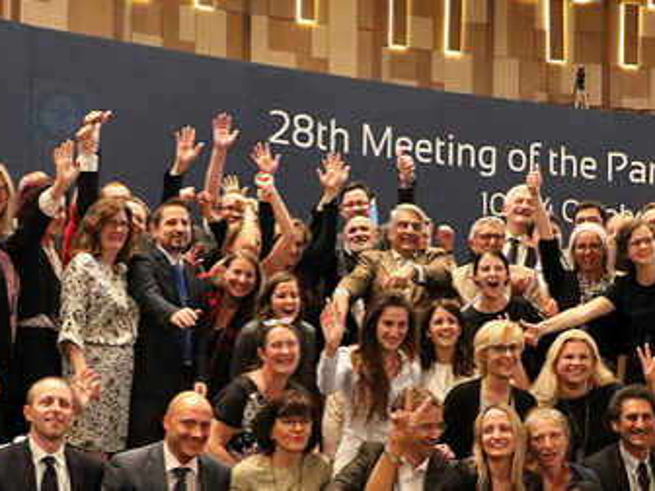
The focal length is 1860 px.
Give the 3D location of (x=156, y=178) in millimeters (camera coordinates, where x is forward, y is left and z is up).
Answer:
(8521, 784, 309)

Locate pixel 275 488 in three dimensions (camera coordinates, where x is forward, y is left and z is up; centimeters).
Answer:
(570, 16, -74)

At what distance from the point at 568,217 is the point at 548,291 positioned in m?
2.85

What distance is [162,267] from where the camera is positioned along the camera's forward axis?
20.3ft

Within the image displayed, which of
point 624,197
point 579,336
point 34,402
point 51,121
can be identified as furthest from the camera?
point 624,197

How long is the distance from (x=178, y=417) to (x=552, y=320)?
5.57 ft

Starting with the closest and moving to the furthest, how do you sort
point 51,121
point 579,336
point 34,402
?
point 34,402, point 579,336, point 51,121

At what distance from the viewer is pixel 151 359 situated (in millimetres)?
6040

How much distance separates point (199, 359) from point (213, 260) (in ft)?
2.94

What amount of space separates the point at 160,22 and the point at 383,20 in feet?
5.49

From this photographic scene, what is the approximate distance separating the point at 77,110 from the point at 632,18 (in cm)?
523

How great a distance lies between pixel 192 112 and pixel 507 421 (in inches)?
136

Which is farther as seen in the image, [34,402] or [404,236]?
[404,236]

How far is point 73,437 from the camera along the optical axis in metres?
5.86

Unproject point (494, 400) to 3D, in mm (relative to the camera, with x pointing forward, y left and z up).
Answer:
(6028, -538, -500)

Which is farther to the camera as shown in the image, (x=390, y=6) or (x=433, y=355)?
(x=390, y=6)

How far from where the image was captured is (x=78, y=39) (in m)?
8.31

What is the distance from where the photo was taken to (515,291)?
6871mm

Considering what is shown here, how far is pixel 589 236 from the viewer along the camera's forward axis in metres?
6.92

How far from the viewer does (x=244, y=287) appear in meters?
6.31

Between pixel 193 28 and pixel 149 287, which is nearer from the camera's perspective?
pixel 149 287

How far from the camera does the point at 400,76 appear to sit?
11725mm

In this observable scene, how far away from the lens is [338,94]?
30.8ft
